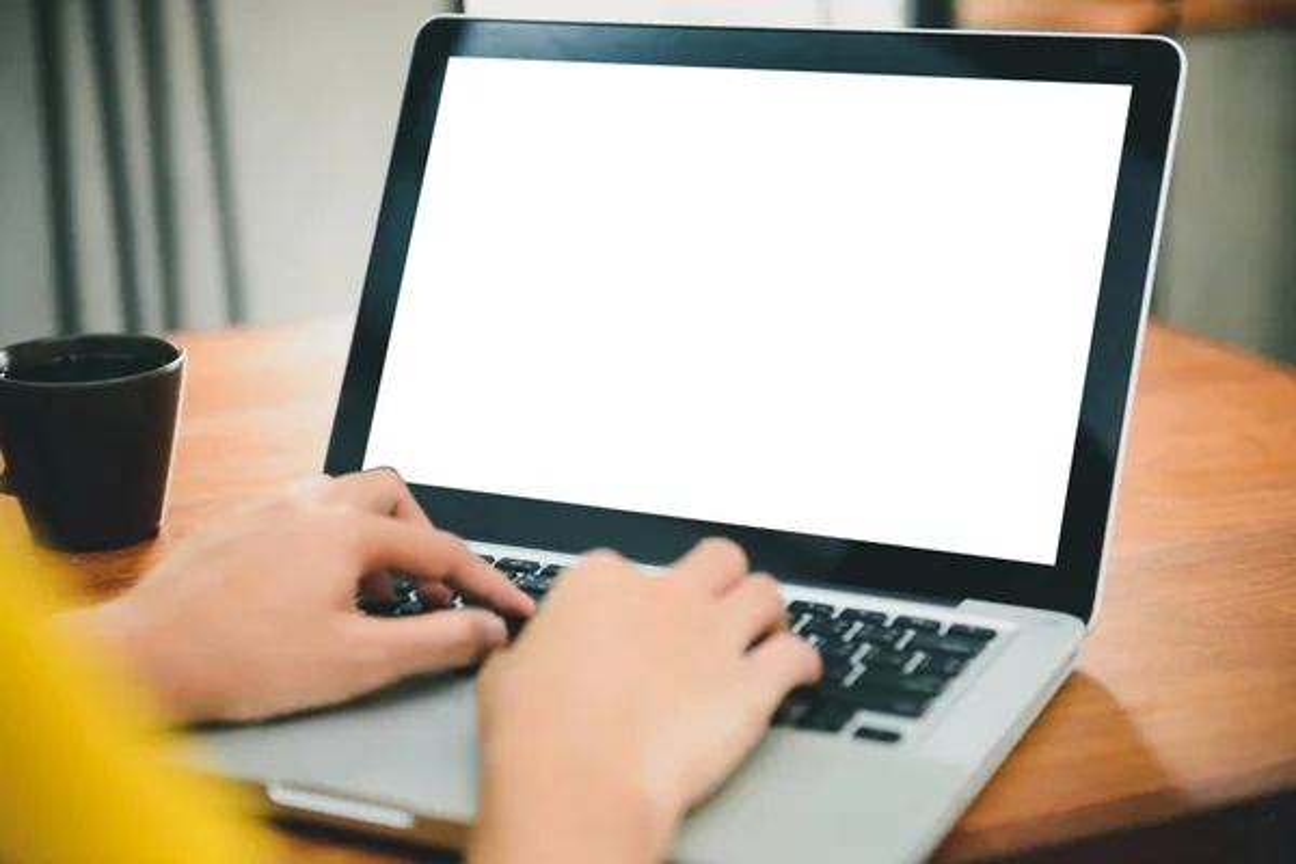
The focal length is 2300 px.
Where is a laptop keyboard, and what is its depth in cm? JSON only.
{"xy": [843, 642], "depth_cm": 87.8}
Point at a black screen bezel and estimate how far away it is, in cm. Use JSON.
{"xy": [800, 55], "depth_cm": 100.8}
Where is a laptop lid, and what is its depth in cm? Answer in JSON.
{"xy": [767, 297], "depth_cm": 99.4}
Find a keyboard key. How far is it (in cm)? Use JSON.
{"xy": [899, 681], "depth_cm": 84.5}
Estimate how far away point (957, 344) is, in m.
0.953
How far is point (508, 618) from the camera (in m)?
0.904
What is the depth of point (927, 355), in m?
0.959
